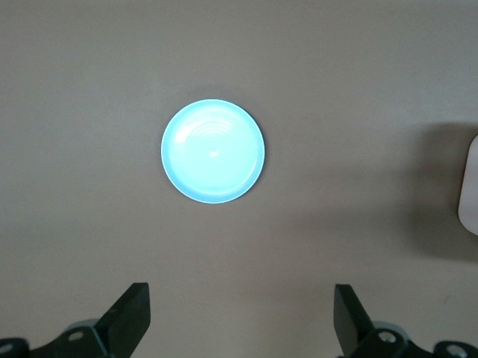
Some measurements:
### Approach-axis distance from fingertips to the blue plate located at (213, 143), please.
Approximately 41.5 cm

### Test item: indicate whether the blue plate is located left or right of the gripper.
Left

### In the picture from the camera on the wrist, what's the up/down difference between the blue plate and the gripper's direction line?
Up by 9.9 cm

